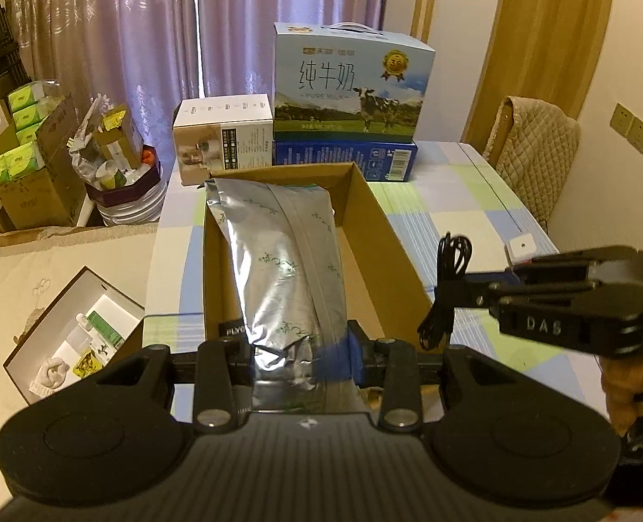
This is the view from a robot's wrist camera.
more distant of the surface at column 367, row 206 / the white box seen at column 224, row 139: the white box seen at column 224, row 139
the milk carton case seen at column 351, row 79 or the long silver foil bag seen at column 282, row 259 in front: the long silver foil bag
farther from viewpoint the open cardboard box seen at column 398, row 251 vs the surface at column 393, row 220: the surface at column 393, row 220
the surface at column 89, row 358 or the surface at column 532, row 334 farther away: the surface at column 89, row 358
